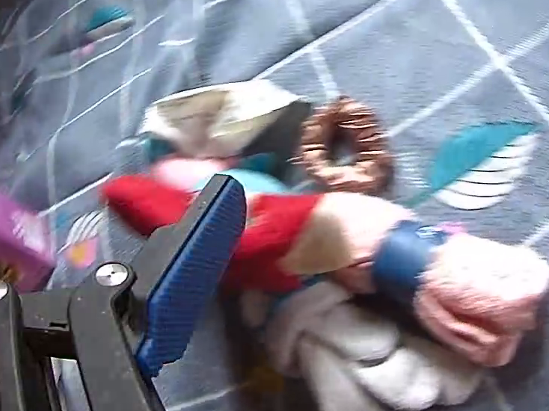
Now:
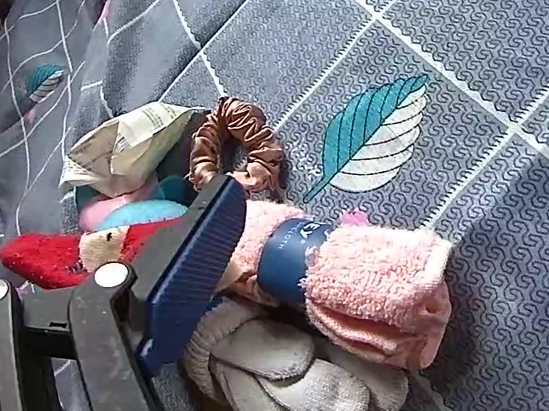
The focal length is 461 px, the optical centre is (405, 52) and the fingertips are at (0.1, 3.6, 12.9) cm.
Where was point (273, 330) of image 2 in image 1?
[361, 316]
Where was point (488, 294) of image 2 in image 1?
out of view
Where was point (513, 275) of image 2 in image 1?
out of view
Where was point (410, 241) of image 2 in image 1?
[521, 256]
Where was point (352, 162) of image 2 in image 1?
[458, 182]
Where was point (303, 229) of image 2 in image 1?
[419, 230]
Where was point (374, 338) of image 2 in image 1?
[476, 332]
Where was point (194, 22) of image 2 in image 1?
[306, 16]
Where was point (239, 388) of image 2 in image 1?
[319, 364]
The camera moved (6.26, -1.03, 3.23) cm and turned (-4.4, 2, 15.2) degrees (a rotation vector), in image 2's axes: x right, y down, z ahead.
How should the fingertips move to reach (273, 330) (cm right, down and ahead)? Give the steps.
Same point in image 1: (361, 316)
Lens distortion: too large to triangulate
Depth ≈ 16.9 cm
Right of the camera ≈ -5.8 cm
Down from the camera ≈ 12.2 cm
Offset = (right, down, depth) − fingertips = (-5.8, 12.2, 16.9) − (0.1, 3.6, 12.9) = (-5.9, 8.6, 4.0) cm
Between the fingers? no
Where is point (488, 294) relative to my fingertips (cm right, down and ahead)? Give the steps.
Same point in image 1: out of view, so can't triangulate
Depth ≈ 16.4 cm
Right of the camera ≈ 3.3 cm
Down from the camera ≈ 9.7 cm
Offset = (right, down, depth) − fingertips = (3.3, 9.7, 16.4) − (0.1, 3.6, 12.9) = (3.2, 6.1, 3.5) cm
Between the fingers? no
